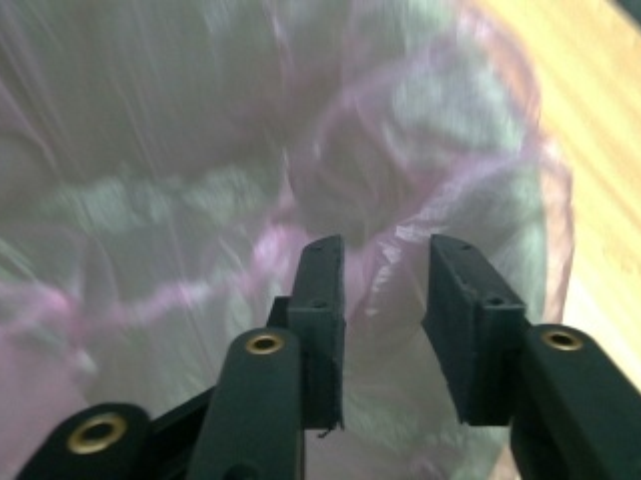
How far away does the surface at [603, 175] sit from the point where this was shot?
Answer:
33.8 cm
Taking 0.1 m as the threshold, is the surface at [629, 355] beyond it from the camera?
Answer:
Yes
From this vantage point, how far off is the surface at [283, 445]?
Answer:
5.0 cm
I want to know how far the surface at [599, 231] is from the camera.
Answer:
32.2 cm
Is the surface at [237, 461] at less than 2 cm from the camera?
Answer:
No
